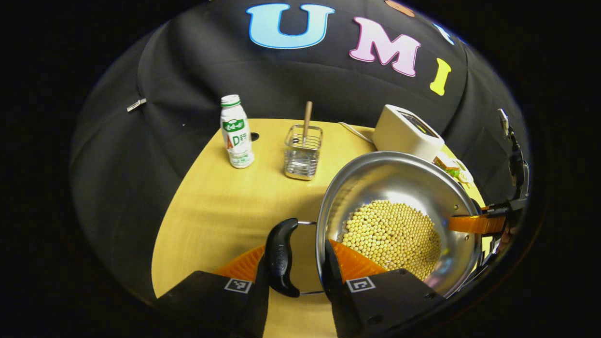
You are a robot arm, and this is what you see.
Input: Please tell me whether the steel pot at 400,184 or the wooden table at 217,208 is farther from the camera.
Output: the wooden table
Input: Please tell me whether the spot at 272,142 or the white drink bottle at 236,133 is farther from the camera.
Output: the spot at 272,142
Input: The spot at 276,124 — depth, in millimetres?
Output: 563 millimetres
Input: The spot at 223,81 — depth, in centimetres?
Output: 46.6 centimetres
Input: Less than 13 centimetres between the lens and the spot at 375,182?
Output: no
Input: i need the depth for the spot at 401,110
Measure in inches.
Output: 15.3 inches
